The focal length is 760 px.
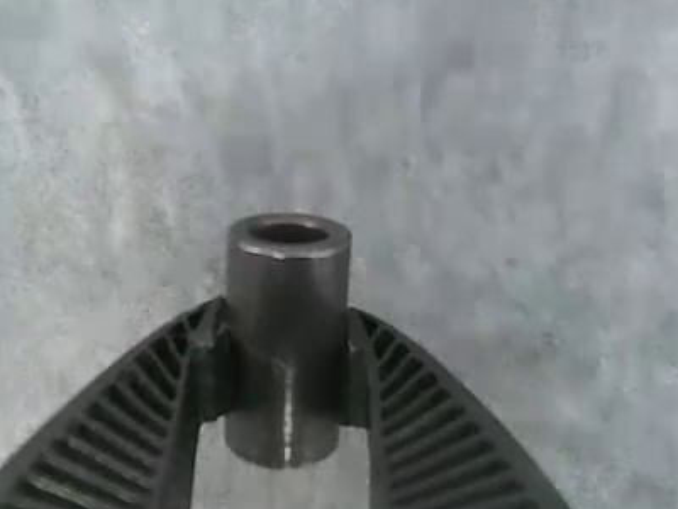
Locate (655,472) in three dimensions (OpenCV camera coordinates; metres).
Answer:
(0.058, 0.040, 0.144)

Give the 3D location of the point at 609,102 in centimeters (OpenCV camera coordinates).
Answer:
(5.1, -2.9, 14.3)

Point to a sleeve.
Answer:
(288, 297)

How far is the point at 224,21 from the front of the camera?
0.473 feet

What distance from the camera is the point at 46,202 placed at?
5.73 inches

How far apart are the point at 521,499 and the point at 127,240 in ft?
0.290

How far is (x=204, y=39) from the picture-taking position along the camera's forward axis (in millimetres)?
144

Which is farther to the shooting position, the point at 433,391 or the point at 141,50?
the point at 141,50

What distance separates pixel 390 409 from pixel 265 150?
0.195ft

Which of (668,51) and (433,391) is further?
(668,51)

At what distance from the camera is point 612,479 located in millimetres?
144

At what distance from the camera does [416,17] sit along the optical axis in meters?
0.144

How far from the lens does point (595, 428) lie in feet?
0.472

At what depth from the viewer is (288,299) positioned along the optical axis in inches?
4.53

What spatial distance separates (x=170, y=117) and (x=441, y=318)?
0.064 meters

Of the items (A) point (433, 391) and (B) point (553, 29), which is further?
(B) point (553, 29)

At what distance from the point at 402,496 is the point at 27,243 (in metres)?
0.091

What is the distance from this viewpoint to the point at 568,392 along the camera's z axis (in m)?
0.144
